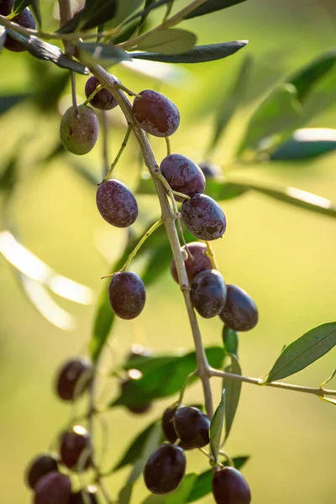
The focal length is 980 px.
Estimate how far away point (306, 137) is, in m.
0.61
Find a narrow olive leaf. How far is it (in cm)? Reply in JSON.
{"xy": [195, 53], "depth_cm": 39.2}
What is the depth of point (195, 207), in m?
0.37
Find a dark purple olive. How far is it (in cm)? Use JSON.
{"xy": [165, 469], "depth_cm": 41.0}
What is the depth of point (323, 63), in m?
0.59
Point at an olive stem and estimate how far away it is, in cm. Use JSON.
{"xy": [168, 227], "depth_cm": 36.8}
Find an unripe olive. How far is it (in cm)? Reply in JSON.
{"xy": [79, 129], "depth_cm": 37.4}
